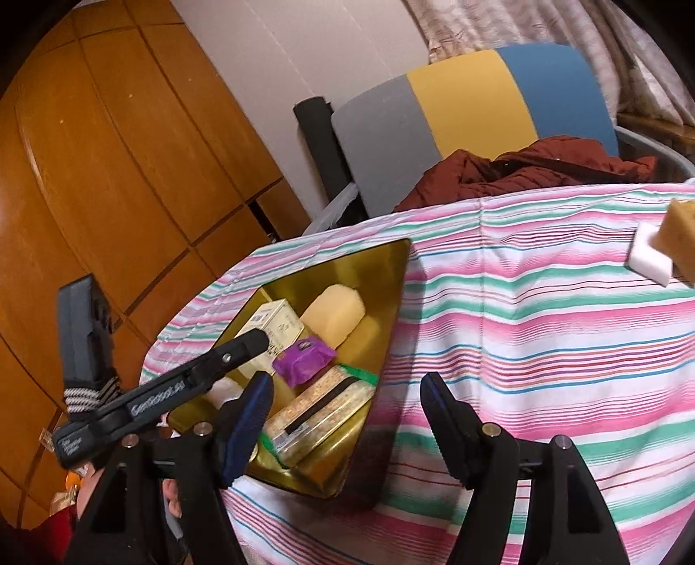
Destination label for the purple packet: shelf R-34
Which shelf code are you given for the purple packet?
The purple packet should go to shelf R-34.
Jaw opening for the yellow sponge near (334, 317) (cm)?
6.9
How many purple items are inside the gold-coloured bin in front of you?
One
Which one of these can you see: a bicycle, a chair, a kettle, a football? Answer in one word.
Chair
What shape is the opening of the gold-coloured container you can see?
Roughly rectangular
